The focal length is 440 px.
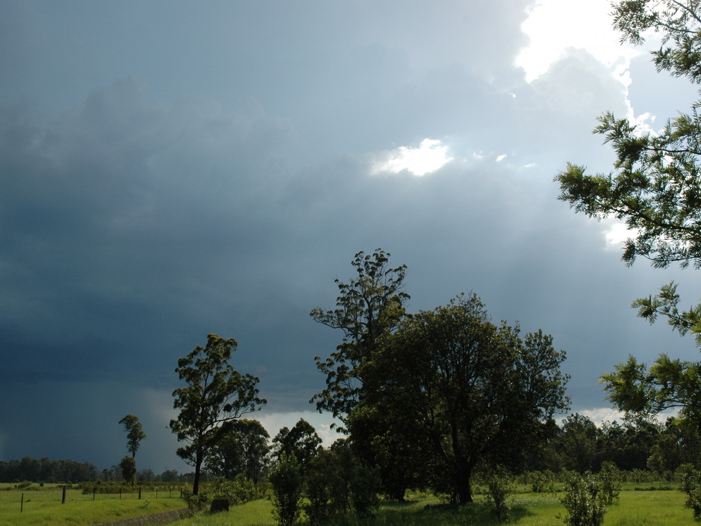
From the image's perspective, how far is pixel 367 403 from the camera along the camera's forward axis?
27.7 m

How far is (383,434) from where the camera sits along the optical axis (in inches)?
1135

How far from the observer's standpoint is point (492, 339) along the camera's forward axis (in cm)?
2466

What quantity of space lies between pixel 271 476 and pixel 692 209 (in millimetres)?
17118

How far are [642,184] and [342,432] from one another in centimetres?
3267

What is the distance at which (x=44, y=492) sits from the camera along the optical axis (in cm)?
5847

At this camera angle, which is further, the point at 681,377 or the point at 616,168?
the point at 616,168

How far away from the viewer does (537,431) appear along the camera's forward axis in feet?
77.9

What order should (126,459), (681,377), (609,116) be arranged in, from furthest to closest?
1. (126,459)
2. (609,116)
3. (681,377)

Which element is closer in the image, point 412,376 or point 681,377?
point 681,377

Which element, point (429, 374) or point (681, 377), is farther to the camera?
point (429, 374)

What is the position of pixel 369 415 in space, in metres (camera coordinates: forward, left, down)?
(29.82, -1.34, 10.35)

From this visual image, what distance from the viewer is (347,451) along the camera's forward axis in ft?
59.2

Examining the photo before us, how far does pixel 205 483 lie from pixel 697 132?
4477 cm

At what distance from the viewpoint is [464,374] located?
2487 cm

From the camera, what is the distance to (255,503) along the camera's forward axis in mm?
40132

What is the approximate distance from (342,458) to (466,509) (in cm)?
686

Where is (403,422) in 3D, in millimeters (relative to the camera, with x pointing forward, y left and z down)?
(24095, -2925, 8736)

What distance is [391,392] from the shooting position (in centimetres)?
2423

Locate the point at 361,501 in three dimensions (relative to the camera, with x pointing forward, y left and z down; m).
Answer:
(18.32, -0.46, 9.95)

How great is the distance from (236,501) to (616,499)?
92.6 feet

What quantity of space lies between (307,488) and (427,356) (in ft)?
31.7

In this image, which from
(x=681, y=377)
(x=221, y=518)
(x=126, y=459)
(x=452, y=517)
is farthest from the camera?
(x=126, y=459)
